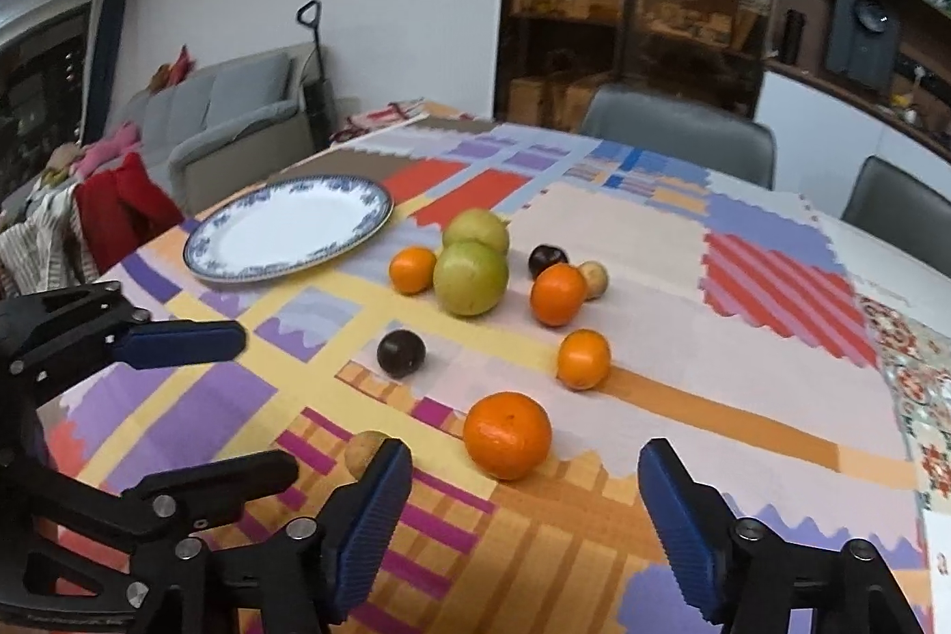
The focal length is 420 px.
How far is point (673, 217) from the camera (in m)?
0.445
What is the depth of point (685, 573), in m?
0.078
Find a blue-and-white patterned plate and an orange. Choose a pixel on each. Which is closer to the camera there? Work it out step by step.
Blue-and-white patterned plate: at (288, 225), depth ≈ 35.8 cm
Orange: at (509, 432), depth ≈ 17.5 cm
Comparison: 17.5 < 35.8
Answer: orange
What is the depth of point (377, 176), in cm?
47.2
